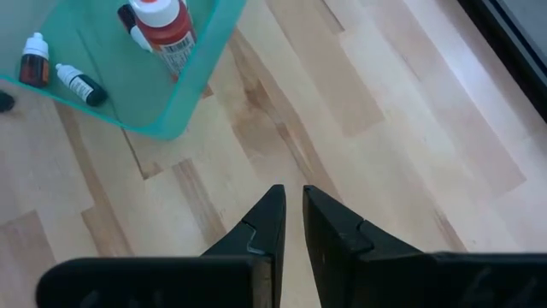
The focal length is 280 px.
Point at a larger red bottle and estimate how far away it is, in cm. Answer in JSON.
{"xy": [164, 20], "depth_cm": 17.0}
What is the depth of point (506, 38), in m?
0.270
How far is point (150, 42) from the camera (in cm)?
19.2
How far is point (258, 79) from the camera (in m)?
0.263
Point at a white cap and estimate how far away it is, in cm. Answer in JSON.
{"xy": [37, 47], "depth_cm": 23.9}
